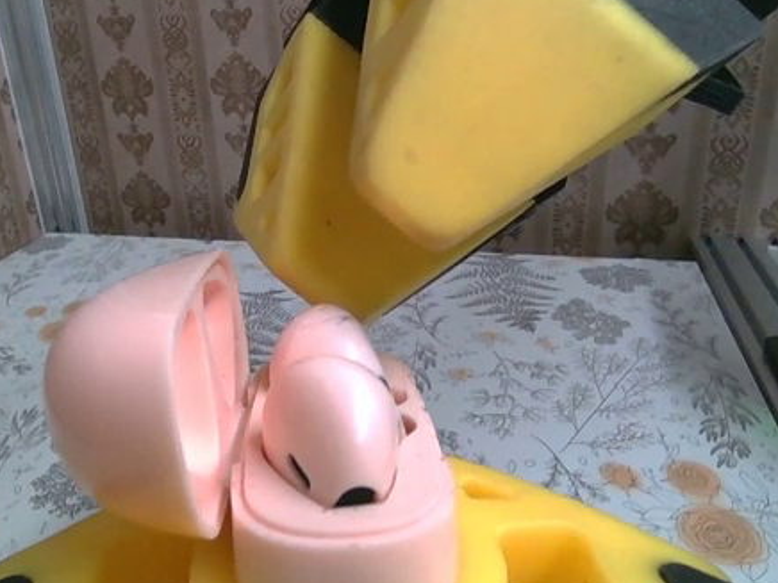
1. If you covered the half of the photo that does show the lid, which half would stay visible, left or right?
right
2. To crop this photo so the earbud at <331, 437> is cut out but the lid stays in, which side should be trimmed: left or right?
right
